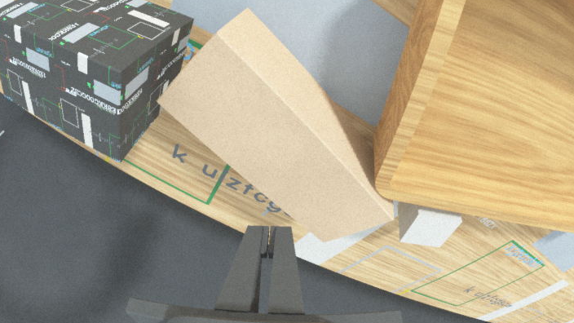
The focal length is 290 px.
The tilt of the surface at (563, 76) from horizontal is 0 deg.
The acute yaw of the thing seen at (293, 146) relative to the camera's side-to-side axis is 48 deg.
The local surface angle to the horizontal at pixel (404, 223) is 90 deg.
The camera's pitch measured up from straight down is 45 deg.
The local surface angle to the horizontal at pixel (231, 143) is 0 deg.
